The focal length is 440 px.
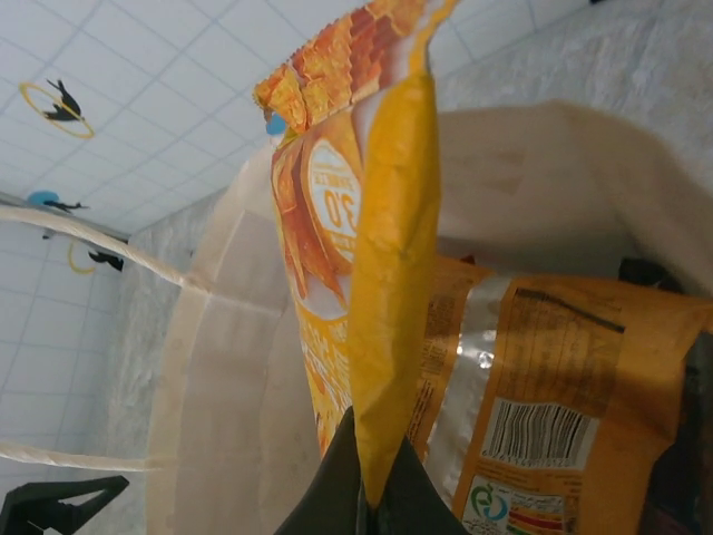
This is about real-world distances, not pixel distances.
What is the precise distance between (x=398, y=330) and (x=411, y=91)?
35mm

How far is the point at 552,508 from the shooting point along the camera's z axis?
16.4 centimetres

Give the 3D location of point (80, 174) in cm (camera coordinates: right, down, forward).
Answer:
(-47.3, -15.8, 72.9)

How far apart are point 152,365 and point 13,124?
40.4 cm

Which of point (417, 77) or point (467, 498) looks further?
point (467, 498)

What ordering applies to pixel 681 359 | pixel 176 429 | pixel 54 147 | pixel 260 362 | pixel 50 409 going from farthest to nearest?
pixel 50 409
pixel 54 147
pixel 260 362
pixel 176 429
pixel 681 359

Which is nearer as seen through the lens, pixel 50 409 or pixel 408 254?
pixel 408 254

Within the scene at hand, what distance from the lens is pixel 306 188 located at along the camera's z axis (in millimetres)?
95

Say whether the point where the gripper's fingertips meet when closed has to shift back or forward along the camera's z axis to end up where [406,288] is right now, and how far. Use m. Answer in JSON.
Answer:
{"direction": "back", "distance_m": 0.030}

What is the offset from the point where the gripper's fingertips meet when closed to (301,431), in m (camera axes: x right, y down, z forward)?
(-0.031, 0.045, 0.118)

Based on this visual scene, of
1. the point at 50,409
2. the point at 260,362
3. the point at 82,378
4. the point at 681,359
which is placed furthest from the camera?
the point at 82,378

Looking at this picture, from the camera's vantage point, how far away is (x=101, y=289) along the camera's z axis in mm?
918

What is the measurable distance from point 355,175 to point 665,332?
14.5 cm

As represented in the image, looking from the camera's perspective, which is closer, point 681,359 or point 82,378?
point 681,359

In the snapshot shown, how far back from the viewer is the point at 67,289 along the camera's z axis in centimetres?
86.5

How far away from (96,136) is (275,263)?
1.918 feet

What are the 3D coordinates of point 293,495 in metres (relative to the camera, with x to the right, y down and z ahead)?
(-0.031, 0.103, 0.197)

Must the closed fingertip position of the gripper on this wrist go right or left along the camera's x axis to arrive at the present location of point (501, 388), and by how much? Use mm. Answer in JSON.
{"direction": "right", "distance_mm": 60}

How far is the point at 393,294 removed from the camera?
6.5 cm

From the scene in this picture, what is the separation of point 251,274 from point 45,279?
33.55 inches

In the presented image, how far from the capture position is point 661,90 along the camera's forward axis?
1.126 feet

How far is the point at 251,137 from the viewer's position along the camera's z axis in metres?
0.633

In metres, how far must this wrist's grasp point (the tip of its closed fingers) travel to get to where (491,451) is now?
0.112

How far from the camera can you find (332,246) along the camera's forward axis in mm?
91

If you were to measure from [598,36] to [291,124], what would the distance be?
0.406 metres

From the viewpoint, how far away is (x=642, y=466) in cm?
16.5

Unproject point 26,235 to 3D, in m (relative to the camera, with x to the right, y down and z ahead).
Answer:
(-0.641, -0.062, 0.825)
